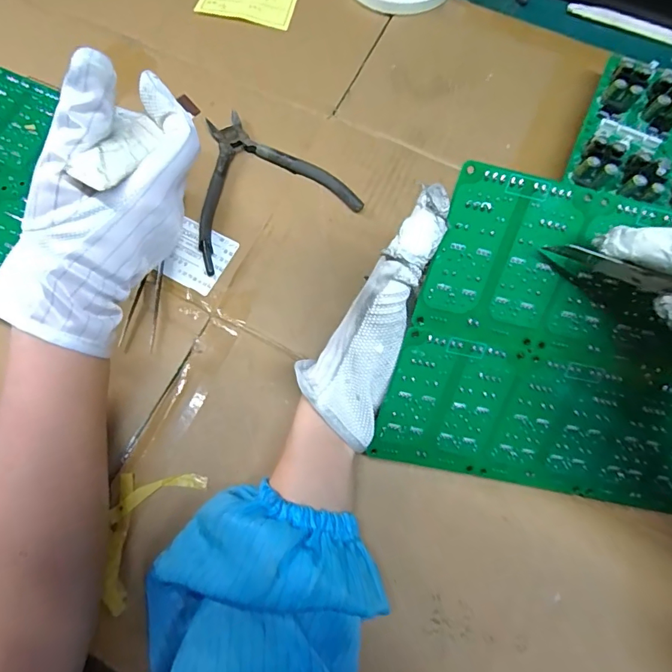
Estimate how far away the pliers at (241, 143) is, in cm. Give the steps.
Edge pixels: (202, 206), (363, 206)
Real size across the view ≈ 13.4 cm
Size in the image = 363 - 202 = 161 px
Focal length ≈ 440 px
Distance from the camera = focal length · real size / size in the image = 440 · 13.4 / 161 = 36.6 cm
